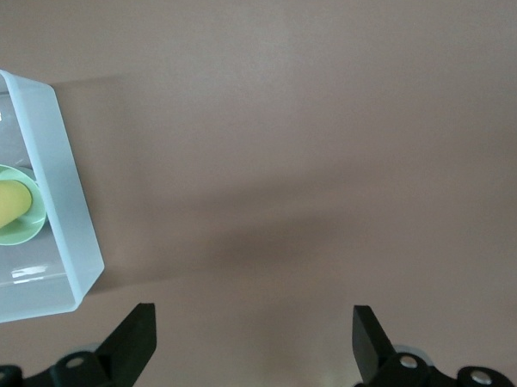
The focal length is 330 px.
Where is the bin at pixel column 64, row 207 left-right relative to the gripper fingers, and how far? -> Something like 28.6 centimetres left.
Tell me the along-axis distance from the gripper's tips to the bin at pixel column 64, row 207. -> I'd say 29.6 centimetres.
